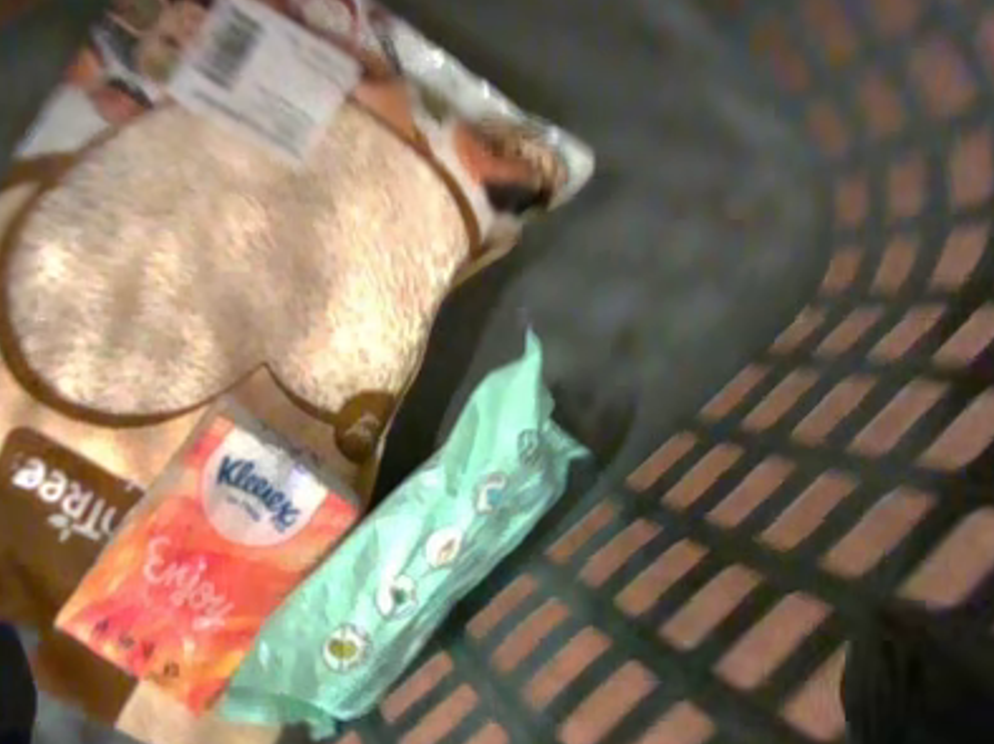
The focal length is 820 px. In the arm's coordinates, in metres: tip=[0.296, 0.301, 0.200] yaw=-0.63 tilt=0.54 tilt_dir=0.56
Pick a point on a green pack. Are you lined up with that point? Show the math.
Green pack: pixel (430, 548)
Where the gripper would land: (334, 510)
Gap right in the picture ≈ 0.026 m
Gap up in the picture ≈ -0.010 m
Picture right, in the arm's axes = (cos(yaw), sin(yaw)) = (cos(-0.63), sin(-0.63)) = (0.808, -0.589)
Picture up, in the arm's axes = (-sin(yaw), cos(yaw)) = (0.589, 0.808)
Move = gap right × picture right + gap up × picture up = 0.026 × (0.808, -0.589) + (-0.010) × (0.589, 0.808) = (0.015, -0.023) m
Target = tip + move = (0.296, 0.301) + (0.015, -0.023) = (0.311, 0.278) m
Distance to move = √(0.015² + (-0.023)²) = 0.027 m
Lined up (within 0.02 m)? 0.027 ≥ 0.02, so no
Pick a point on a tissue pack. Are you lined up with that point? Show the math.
Tissue pack: pixel (203, 556)
Where the gripper would land: (334, 510)
Gap right in the picture ≈ -0.034 m
Gap up in the picture ≈ -0.011 m
Picture right, in the arm's axes = (cos(yaw), sin(yaw)) = (cos(-0.63), sin(-0.63)) = (0.808, -0.589)
Picture up, in the arm's axes = (-sin(yaw), cos(yaw)) = (0.589, 0.808)
Move = gap right × picture right + gap up × picture up = -0.034 × (0.808, -0.589) + (-0.011) × (0.589, 0.808) = (-0.034, 0.011) m
Target = tip + move = (0.296, 0.301) + (-0.034, 0.011) = (0.262, 0.312) m
Distance to move = √((-0.034)² + 0.011²) = 0.036 m
Lined up (within 0.02 m)? 0.036 ≥ 0.02, so no
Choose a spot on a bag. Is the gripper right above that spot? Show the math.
Bag: pixel (218, 293)
Where the gripper would land: (334, 510)
Gap right in the picture ≈ -0.033 m
Gap up in the picture ≈ 0.062 m
Picture right, in the arm's axes = (cos(yaw), sin(yaw)) = (cos(-0.63), sin(-0.63)) = (0.808, -0.589)
Picture up, in the arm's axes = (-sin(yaw), cos(yaw)) = (0.589, 0.808)
Move = gap right × picture right + gap up × picture up = -0.033 × (0.808, -0.589) + 0.062 × (0.589, 0.808) = (0.010, 0.070) m
Target = tip + move = (0.296, 0.301) + (0.010, 0.070) = (0.306, 0.371) m
Distance to move = √(0.010² + 0.070²) = 0.071 m
Lined up (within 0.02 m)? 0.071 ≥ 0.02, so no
